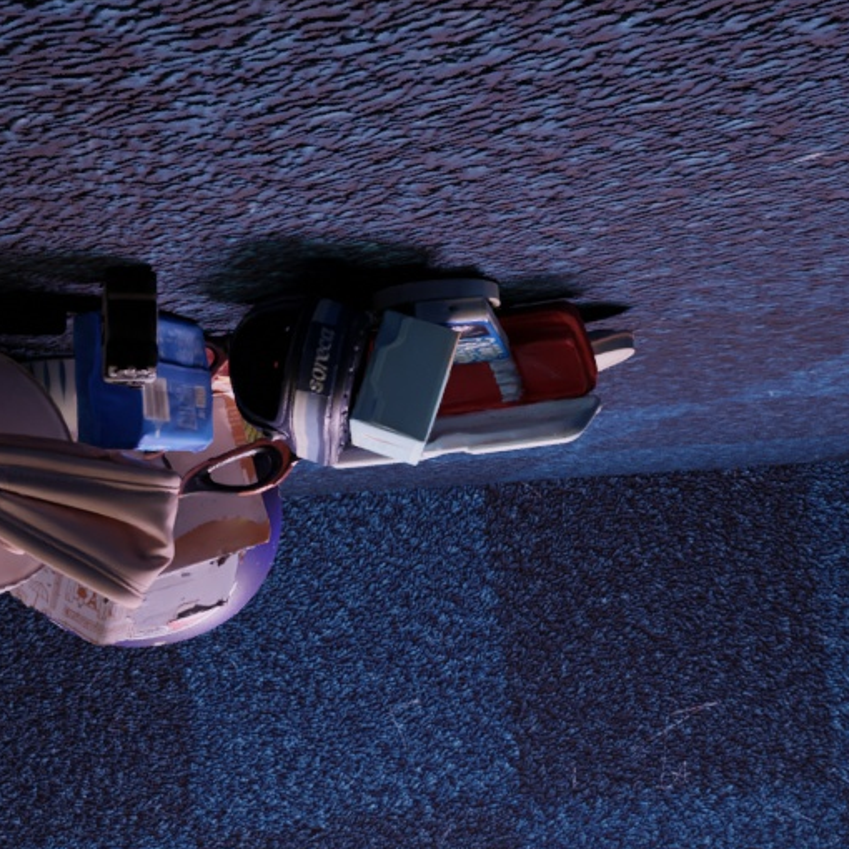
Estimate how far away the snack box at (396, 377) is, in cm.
101.1
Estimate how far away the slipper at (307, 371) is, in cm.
101.4
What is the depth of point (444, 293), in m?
1.02
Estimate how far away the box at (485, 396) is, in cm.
112.0
